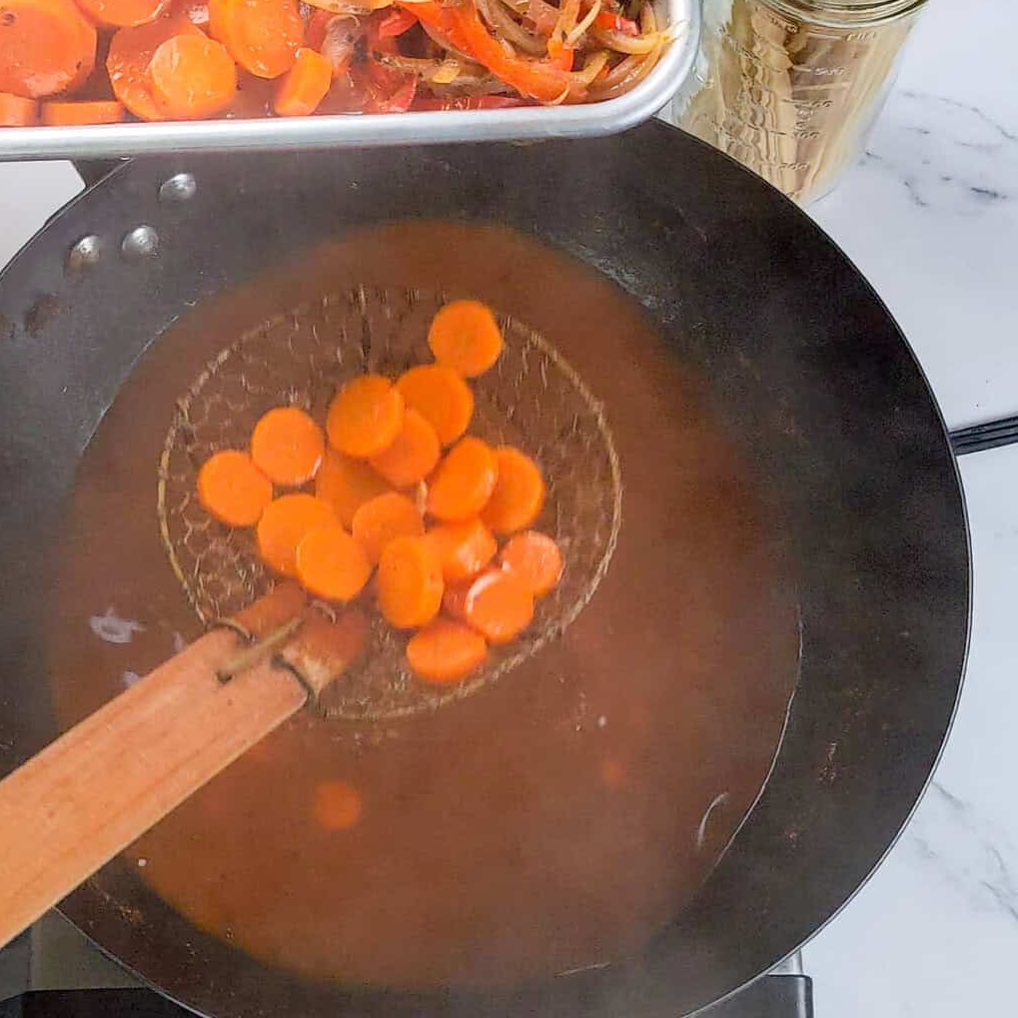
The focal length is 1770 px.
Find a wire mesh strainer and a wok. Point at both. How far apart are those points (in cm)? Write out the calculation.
Wire mesh strainer: at (312, 381), depth ≈ 56.9 cm
Wok: at (750, 367), depth ≈ 56.5 cm
Difference in the image plane ≈ 14.1 cm
Depth difference = 56.9 - 56.5 = 0.4 cm
Straight-line distance = sqrt(difference in the image plane^2 + depth difference^2) = sqrt(14.1^2 + 0.4^2) = 14.1 cm
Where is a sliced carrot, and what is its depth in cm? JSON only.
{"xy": [33, 44], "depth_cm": 50.6}
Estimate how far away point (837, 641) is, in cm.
54.0
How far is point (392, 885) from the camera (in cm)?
52.2
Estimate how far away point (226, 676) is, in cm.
48.8
